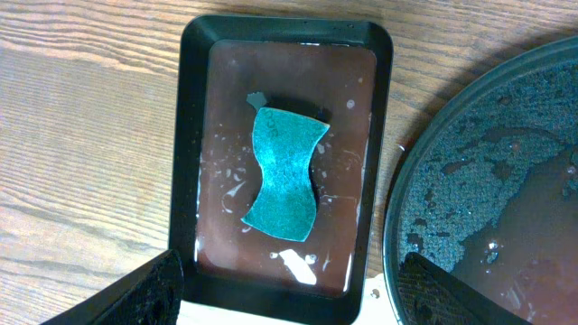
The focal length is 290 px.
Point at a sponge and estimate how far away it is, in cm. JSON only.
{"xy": [287, 132], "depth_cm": 26.3}
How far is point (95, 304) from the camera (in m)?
0.06
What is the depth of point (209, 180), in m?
0.31
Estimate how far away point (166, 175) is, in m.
0.32
